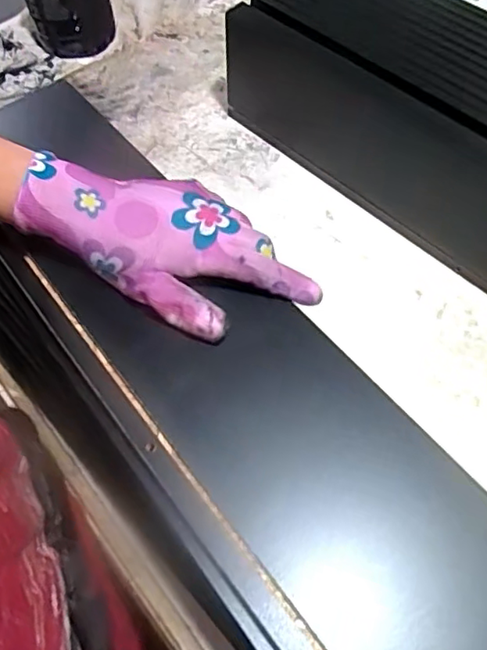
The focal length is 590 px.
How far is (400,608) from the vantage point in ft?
1.033

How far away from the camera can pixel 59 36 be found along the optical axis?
71.2 cm

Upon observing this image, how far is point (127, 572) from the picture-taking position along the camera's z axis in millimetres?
449

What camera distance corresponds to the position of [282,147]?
2.143 ft

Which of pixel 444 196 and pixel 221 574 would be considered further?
pixel 444 196

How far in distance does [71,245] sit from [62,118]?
24.8cm

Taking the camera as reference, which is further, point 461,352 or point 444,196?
point 444,196

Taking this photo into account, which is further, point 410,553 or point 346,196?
point 346,196

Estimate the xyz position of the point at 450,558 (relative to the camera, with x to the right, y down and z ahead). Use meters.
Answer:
(0.105, 0.118, 0.318)

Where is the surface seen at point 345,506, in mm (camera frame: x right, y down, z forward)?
(54, 97, 330)

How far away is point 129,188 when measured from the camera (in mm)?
376

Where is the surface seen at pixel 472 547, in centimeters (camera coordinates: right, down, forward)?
(11.6, 11.2, 31.7)

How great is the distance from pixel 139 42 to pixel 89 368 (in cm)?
59.6

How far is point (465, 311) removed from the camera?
0.549 m

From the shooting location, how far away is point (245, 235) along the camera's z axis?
0.384 meters

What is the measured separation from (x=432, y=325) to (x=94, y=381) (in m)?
0.328

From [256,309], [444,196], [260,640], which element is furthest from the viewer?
[444,196]

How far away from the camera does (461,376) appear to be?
515mm

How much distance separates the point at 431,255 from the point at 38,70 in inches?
21.62

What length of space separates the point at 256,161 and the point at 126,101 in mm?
200

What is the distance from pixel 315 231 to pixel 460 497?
33.8 cm

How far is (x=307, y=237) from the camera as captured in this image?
0.601 m

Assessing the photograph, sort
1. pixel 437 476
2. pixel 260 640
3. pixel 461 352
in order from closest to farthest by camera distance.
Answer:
pixel 260 640, pixel 437 476, pixel 461 352
